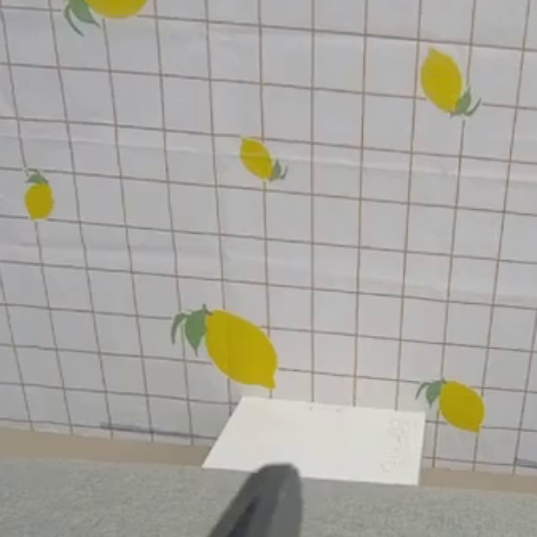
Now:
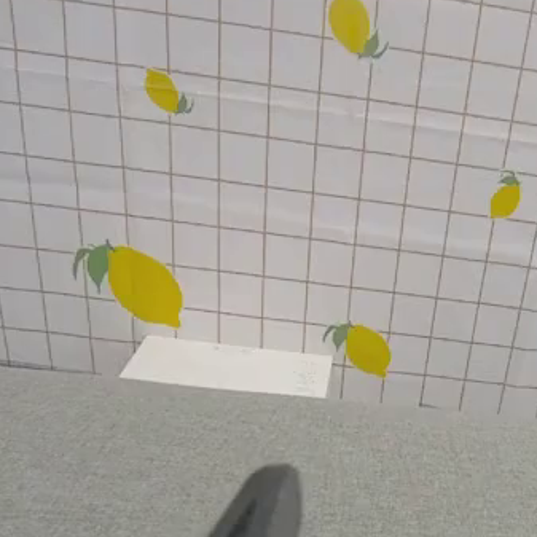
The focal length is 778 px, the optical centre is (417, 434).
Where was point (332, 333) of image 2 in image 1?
[425, 390]
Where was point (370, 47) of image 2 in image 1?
[462, 104]
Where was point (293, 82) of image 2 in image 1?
[386, 143]
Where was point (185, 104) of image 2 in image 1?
[279, 170]
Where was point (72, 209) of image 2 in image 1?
[170, 276]
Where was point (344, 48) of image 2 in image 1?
[437, 107]
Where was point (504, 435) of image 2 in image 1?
out of view
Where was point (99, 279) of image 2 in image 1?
[196, 343]
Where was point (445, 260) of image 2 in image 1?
out of view
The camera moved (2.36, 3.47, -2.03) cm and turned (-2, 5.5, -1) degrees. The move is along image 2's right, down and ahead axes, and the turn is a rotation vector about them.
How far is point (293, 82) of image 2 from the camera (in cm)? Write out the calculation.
Match in image 1: (386, 143)
Lens distortion: small
Corrected for the turn = (386, 143) rotated by (2, -5.5, 1) degrees = (315, 108)
Shift in y = 108 - 82 = 26 px
Pixels from centre = 108 - 434 = -326 px
Depth = (focal length · move down - pixels from centre · move ahead) / shift = (778 · 3.47 - (-326) · (-2.03)) / 26 = (2699.66 - 661.78) / 26 = 2037.88 / 26 = 78.4 cm
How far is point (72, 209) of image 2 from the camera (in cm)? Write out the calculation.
Match in image 1: (170, 276)
Lens distortion: small
Corrected for the turn = (170, 276) rotated by (2, -5.5, 1) degrees = (86, 236)
Shift in y = 236 - 209 = 27 px
Pixels from centre = 236 - 434 = -198 px
Depth = (focal length · move down - pixels from centre · move ahead) / shift = (778 · 3.47 - (-198) · (-2.03)) / 27 = (2699.66 - 401.94) / 27 = 2297.72 / 27 = 85.1 cm
